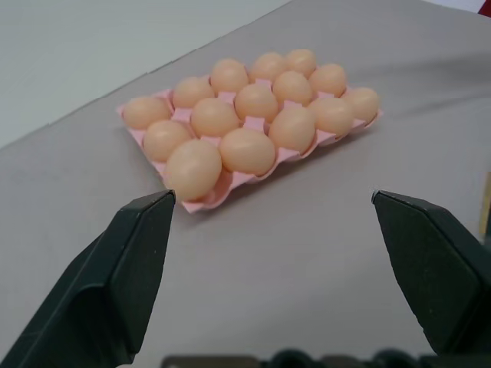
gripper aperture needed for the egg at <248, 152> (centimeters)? 4.4cm.
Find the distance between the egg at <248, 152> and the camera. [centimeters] 22.7cm.
